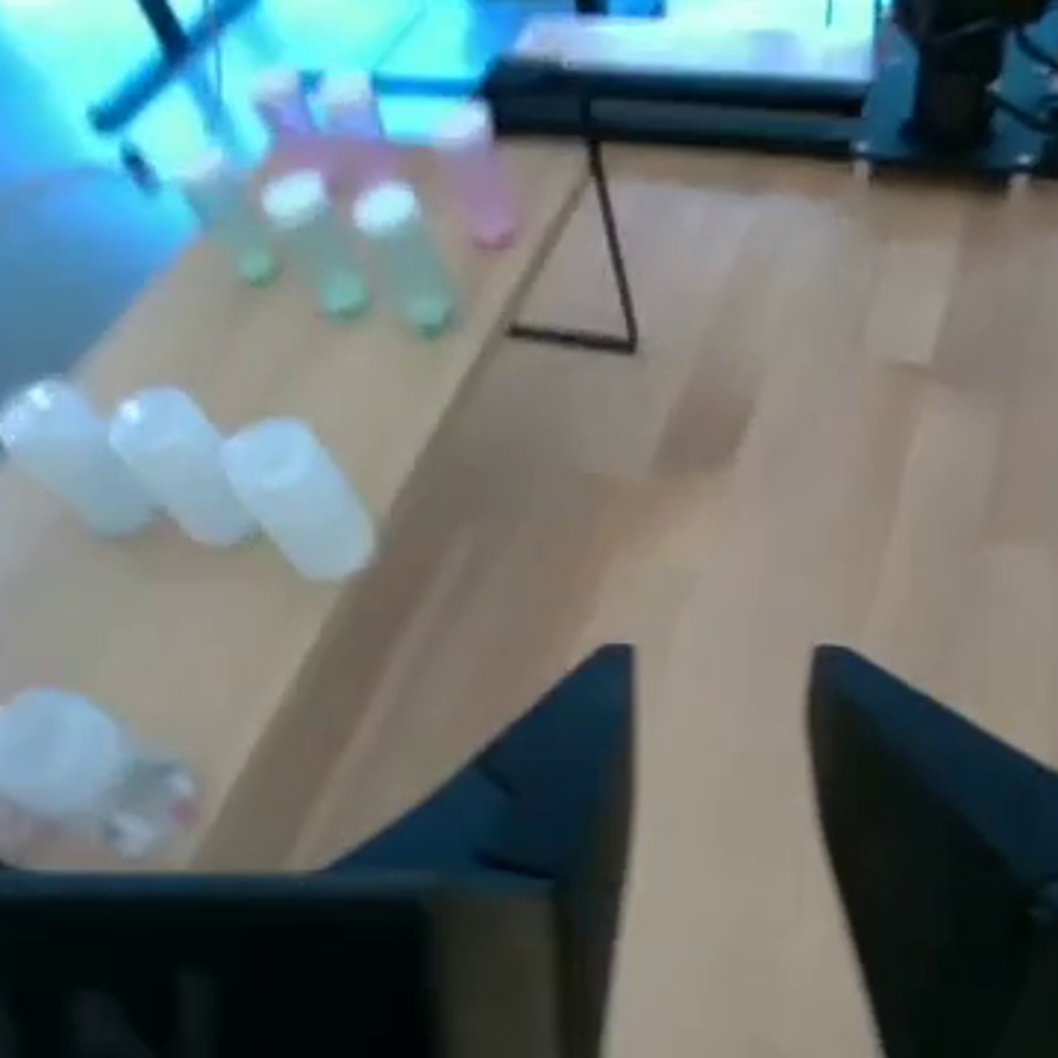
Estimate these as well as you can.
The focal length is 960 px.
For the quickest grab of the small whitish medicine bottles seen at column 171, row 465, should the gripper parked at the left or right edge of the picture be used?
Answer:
Left.
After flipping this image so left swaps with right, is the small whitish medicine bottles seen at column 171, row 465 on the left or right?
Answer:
Right.
